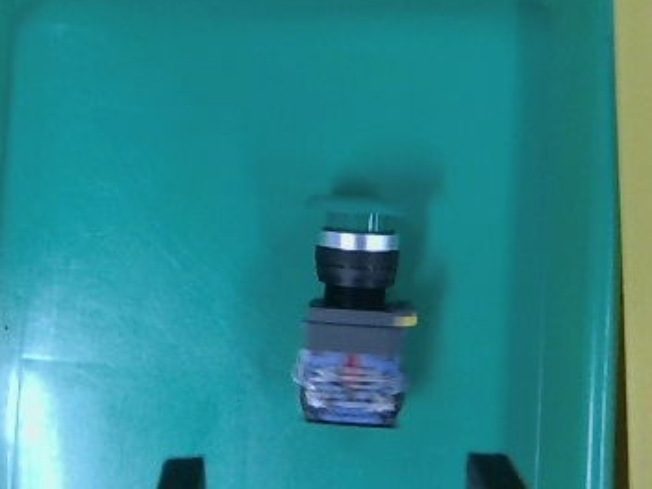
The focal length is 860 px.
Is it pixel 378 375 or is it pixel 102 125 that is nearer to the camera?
pixel 378 375

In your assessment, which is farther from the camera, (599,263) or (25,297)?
(25,297)

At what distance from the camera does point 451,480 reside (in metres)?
0.320

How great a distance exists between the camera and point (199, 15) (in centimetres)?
33.1

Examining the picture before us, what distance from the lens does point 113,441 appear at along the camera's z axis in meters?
0.332

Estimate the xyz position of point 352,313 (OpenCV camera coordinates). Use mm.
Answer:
(9, 24, 298)

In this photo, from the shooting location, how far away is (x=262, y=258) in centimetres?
32.7

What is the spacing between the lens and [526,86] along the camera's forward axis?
31.9cm

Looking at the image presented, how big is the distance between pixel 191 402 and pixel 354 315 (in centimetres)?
7.7

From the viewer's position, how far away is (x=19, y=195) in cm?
33.5

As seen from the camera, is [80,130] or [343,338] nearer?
[343,338]

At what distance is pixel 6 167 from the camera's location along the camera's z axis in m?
0.335

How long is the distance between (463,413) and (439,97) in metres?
0.116

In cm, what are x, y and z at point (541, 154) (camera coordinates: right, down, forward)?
(7.8, -3.3, 31.8)

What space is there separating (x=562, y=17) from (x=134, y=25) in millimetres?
162

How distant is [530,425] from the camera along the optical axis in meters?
0.317

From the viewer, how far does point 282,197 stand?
32.6 centimetres

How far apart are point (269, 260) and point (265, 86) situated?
0.067 metres

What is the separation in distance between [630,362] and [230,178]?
6.07 inches

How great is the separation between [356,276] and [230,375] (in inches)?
2.65

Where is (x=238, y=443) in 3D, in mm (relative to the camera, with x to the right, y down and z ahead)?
(-33, 75, 328)
